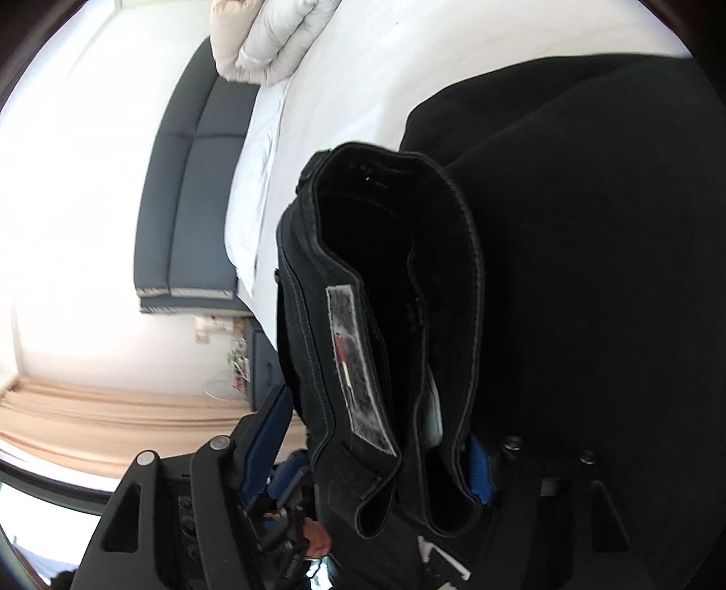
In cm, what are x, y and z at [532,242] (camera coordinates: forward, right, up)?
(8.5, 6.0, 2.5)

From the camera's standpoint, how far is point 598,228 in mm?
63

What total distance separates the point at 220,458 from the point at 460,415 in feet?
0.25

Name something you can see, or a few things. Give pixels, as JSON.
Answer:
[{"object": "lifted waistband", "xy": [385, 272]}]

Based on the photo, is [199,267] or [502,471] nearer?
[502,471]

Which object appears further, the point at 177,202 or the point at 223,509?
the point at 177,202

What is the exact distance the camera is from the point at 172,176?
45.28 inches

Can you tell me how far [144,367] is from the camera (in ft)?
4.16

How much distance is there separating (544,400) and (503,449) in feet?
0.07

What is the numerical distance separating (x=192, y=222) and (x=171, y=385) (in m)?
0.96

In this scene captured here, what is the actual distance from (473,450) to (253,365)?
132.6 centimetres

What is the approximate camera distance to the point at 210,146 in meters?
1.20

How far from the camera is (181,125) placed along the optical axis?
1100 mm

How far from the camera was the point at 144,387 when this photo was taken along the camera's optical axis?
4.180ft

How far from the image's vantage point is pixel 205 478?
61mm

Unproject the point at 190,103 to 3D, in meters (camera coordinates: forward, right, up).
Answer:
(1.082, -1.023, 1.247)

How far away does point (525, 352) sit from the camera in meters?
0.09

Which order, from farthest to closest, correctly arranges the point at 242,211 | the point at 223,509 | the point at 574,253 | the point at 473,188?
the point at 242,211 → the point at 473,188 → the point at 574,253 → the point at 223,509
